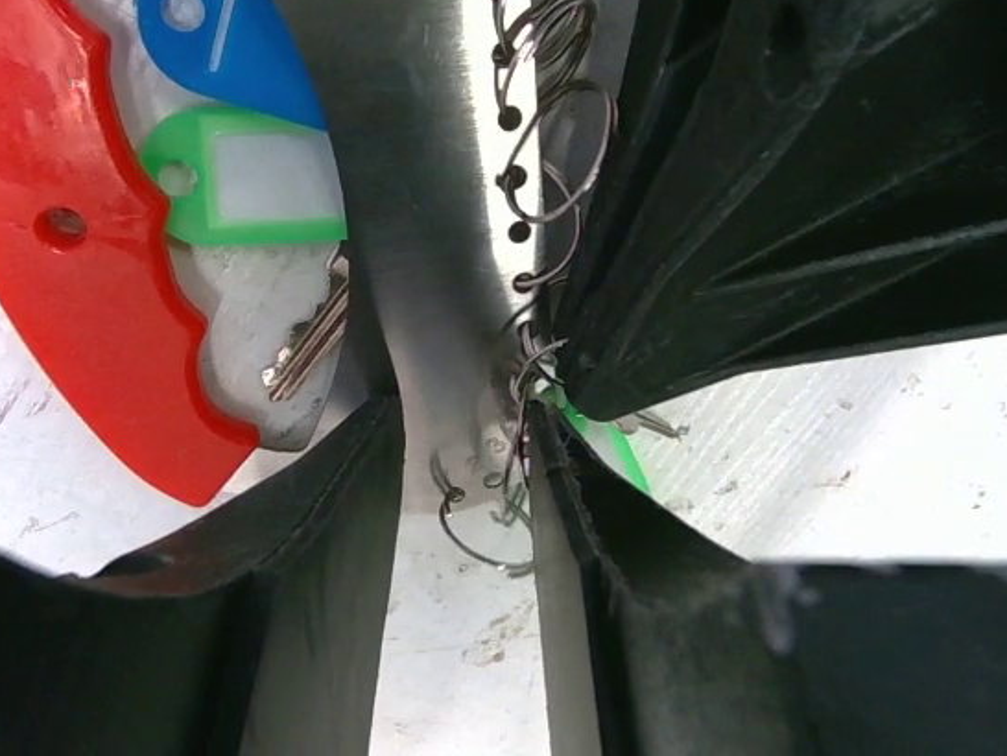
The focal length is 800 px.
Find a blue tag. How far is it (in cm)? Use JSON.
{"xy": [211, 23], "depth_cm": 11.7}
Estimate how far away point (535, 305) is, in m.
0.148
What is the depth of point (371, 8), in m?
0.120
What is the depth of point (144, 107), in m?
0.124
